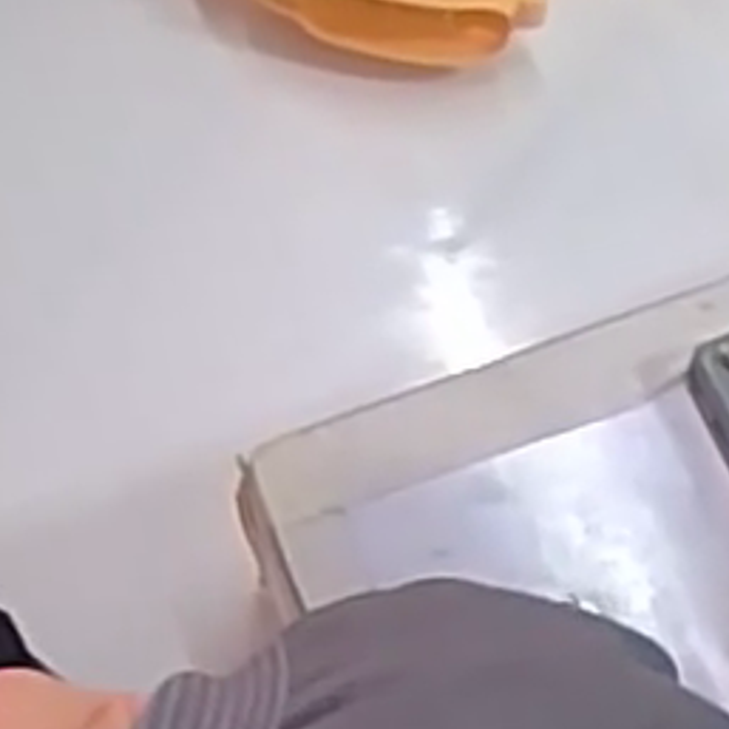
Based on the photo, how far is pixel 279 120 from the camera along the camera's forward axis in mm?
456

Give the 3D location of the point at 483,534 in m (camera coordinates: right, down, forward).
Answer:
(0.022, 0.031, 0.315)

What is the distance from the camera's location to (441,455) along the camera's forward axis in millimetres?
325

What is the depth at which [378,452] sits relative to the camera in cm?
32.6

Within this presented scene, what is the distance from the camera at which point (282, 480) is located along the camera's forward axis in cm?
32.5

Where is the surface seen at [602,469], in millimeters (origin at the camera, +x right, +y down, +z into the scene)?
(44, 19, 321)

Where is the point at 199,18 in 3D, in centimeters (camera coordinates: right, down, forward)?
(-4.3, -9.1, 46.5)

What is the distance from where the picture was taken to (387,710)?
0.26 meters

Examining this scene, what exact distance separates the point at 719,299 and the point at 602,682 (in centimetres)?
9.7

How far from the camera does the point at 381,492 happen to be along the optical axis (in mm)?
322

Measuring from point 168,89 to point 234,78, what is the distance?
2.0cm

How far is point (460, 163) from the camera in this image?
0.45 meters

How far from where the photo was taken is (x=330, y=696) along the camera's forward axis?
0.27m

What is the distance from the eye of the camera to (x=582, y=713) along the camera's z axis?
0.853 ft

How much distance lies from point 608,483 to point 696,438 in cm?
1.9
